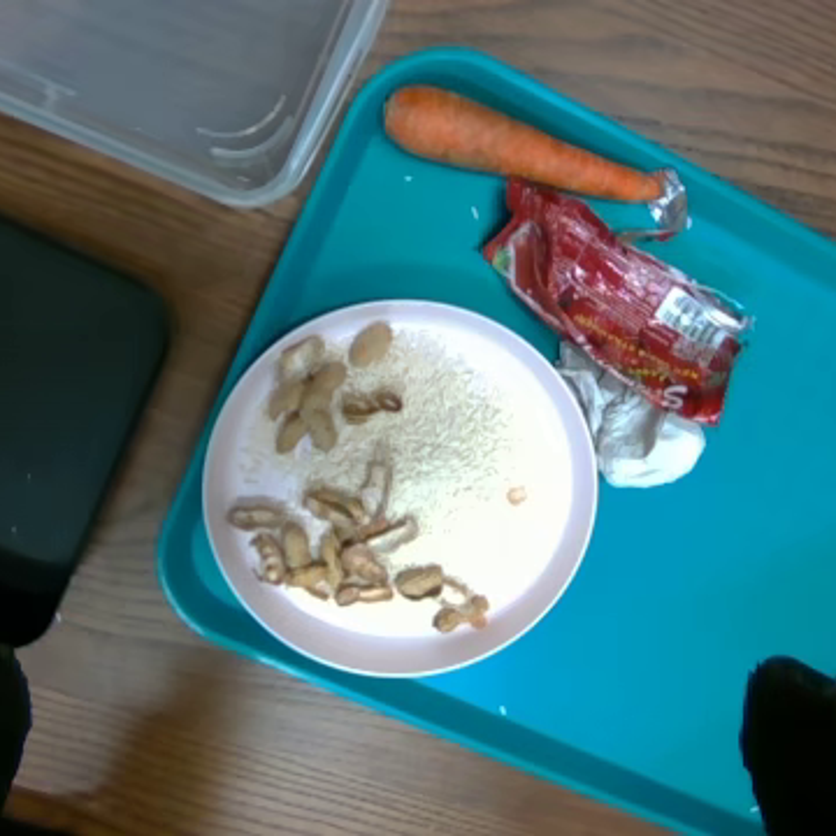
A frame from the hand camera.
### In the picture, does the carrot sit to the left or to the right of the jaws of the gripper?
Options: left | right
right

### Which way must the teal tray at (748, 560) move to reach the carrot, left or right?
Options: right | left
left

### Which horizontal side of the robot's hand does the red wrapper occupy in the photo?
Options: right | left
right

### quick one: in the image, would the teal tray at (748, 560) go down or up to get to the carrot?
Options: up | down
up

